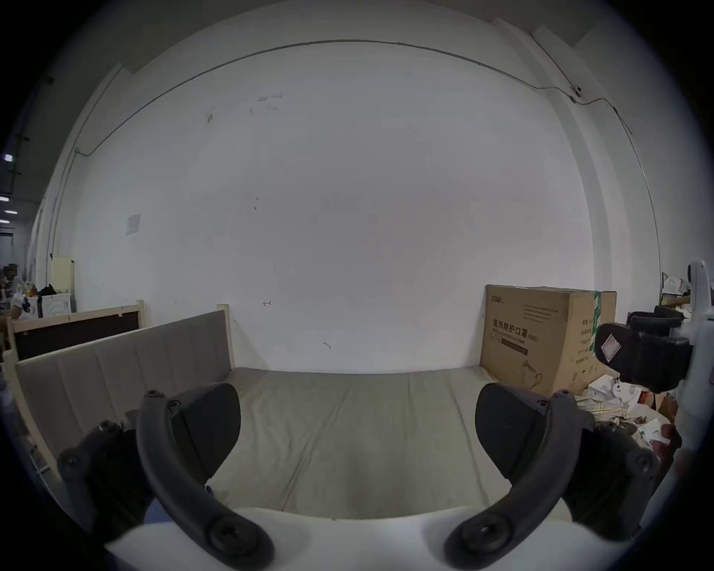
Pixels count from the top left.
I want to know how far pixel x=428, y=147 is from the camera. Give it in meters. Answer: ~1.048 m
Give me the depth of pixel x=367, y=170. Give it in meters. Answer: ~1.063 m
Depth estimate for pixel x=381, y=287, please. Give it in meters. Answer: ~1.096 m
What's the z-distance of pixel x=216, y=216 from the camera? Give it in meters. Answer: ~1.080 m
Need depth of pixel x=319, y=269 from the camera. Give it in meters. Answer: ~1.094 m
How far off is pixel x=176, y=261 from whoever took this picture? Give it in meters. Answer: ~1.092 m
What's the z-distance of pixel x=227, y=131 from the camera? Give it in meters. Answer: ~1.045 m
